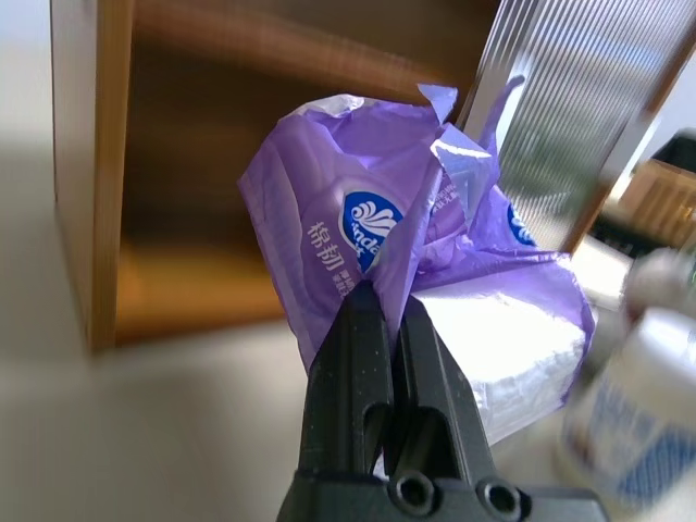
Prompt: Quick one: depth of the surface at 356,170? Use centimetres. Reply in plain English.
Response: The camera sees the surface at 356,170 at a depth of 12.4 cm.

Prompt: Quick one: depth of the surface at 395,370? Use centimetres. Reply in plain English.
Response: The camera sees the surface at 395,370 at a depth of 7.8 cm.

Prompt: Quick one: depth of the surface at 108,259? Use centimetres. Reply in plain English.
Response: The camera sees the surface at 108,259 at a depth of 18.7 cm.

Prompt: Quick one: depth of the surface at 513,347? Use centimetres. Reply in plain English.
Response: The camera sees the surface at 513,347 at a depth of 11.7 cm.

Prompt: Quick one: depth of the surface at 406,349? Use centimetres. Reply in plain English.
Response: The camera sees the surface at 406,349 at a depth of 7.7 cm.

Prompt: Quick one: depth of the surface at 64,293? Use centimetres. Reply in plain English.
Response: The camera sees the surface at 64,293 at a depth of 24.1 cm.

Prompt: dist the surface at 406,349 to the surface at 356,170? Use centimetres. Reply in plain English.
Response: A straight line from the surface at 406,349 to the surface at 356,170 would be 6.4 cm long.

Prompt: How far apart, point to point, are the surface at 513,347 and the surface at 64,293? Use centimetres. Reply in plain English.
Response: Straight-line distance, the surface at 513,347 to the surface at 64,293: 24.2 cm.

